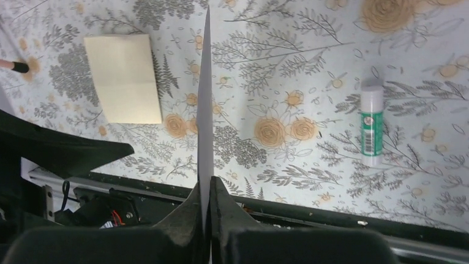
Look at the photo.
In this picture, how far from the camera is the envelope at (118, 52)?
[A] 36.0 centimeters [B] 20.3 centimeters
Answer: A
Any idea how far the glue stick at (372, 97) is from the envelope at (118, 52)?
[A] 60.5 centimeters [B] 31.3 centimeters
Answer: B
